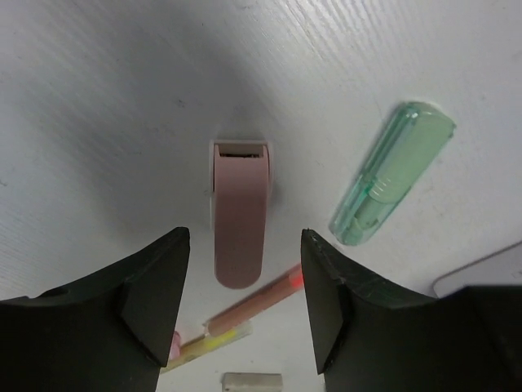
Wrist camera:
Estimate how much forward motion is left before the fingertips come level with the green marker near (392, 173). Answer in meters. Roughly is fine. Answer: The green marker near (392, 173): 0.03 m.
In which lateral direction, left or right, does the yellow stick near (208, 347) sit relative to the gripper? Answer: Left, I think.
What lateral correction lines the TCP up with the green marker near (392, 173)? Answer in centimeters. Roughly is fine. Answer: 7 cm to the right, approximately.
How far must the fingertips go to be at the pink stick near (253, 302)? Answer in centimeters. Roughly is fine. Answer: About 9 cm from the pink stick near (253, 302).
